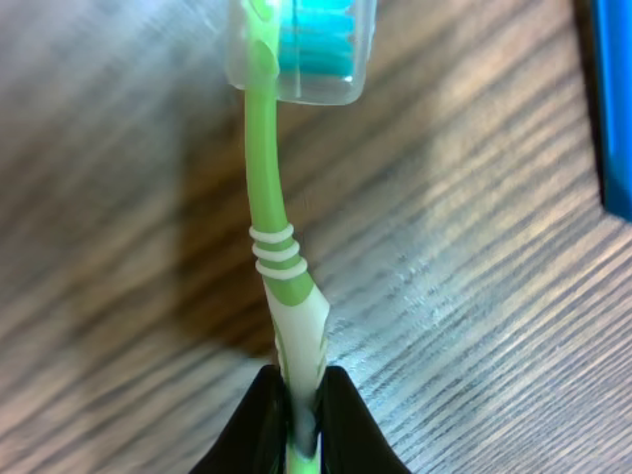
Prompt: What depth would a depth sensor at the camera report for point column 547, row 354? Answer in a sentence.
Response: It's roughly 12.0 cm from the lens.

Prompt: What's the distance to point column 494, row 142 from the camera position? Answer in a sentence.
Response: I'd estimate 9.8 cm.

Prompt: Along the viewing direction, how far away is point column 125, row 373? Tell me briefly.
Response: Roughly 10.0 cm.

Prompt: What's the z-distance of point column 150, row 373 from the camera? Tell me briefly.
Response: Roughly 10.1 cm.

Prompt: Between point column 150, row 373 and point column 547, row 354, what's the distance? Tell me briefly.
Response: approx 10.5 cm

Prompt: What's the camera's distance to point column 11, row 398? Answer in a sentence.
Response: The depth is 9.7 cm.

